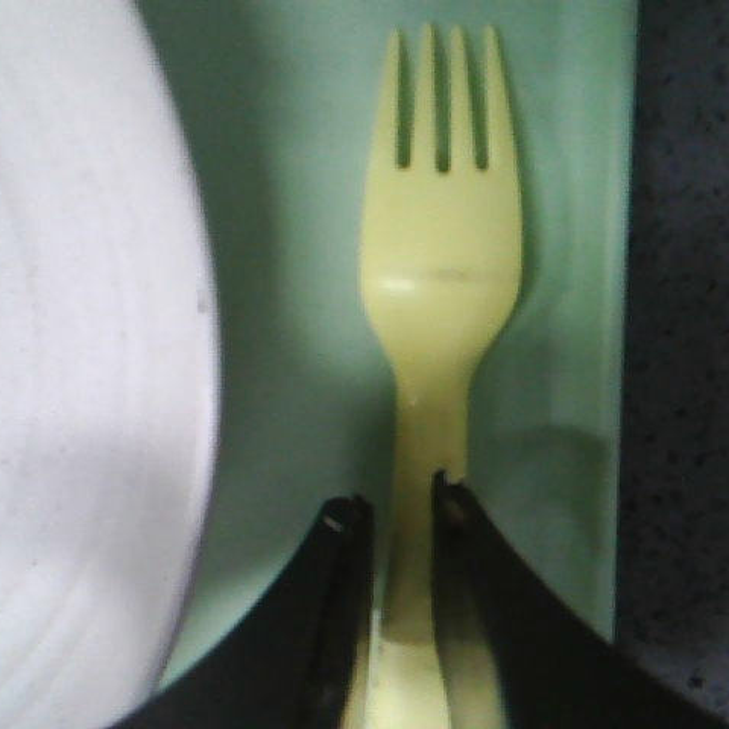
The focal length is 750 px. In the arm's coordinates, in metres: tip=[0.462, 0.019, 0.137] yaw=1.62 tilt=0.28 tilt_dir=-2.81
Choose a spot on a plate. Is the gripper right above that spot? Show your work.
Plate: at (61, 312)
Spot straight below the gripper: (405, 545)
Offset right in the picture ≈ -0.058 m
Offset up in the picture ≈ 0.039 m
Picture right, in the arm's axes = (cos(yaw), sin(yaw)) = (cos(1.62), sin(1.62)) = (-0.049, 0.999)
Picture up, in the arm's axes = (-sin(yaw), cos(yaw)) = (-0.999, -0.049)
Move = offset right × picture right + offset up × picture up = -0.058 × (-0.049, 0.999) + 0.039 × (-0.999, -0.049) = (-0.036, -0.060) m
Goal = tip + move = (0.462, 0.019) + (-0.036, -0.060) = (0.426, -0.041) m
Length of the move = √((-0.036)² + (-0.060)²) = 0.070 m
Lined up (within 0.02 m)? 0.070 ≥ 0.02, so no
